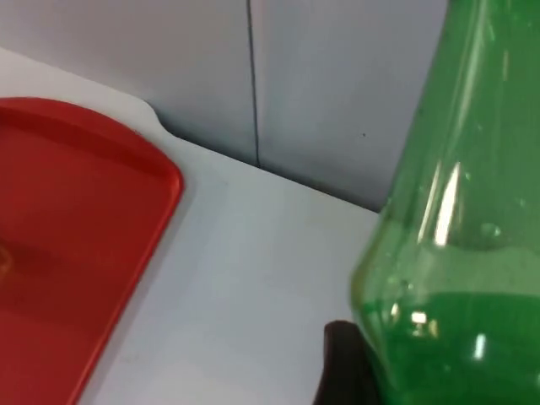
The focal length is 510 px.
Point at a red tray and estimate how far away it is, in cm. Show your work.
Pixel: (90, 193)
Endpoints: (91, 110), (91, 370)
Size in the image = 370 - 110 = 260 px
True size ≈ 26.4 cm
Distance from the camera = focal length * true size / size in the image = 510 * 26.4 / 260 = 51.8 cm
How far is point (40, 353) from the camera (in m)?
0.471
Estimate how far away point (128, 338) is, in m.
0.480
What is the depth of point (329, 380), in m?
0.087
